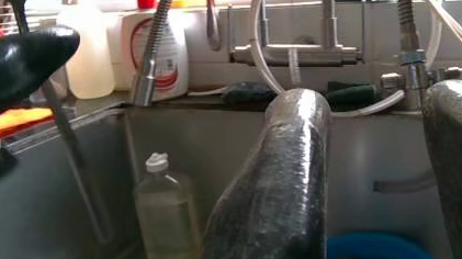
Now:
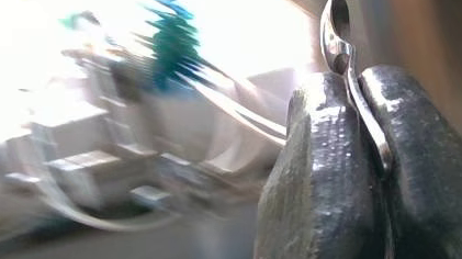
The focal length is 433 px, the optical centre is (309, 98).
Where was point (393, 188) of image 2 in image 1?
on the gripper
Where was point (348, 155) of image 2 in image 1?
moved
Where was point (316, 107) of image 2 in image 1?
moved
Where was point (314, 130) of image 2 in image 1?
moved
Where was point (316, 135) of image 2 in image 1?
moved
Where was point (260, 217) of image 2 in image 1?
on the gripper
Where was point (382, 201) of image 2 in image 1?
on the gripper
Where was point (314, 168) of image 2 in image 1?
moved
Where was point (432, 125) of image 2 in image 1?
on the gripper
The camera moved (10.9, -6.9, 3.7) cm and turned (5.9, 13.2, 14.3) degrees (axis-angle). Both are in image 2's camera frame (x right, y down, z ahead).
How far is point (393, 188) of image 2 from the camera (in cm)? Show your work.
Match in image 1: it moves with the camera, so can't triangulate
Estimated depth ≈ 6.2 cm
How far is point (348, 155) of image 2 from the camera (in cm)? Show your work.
Match in image 1: it moved, so can't triangulate
Estimated depth ≈ 6.2 cm
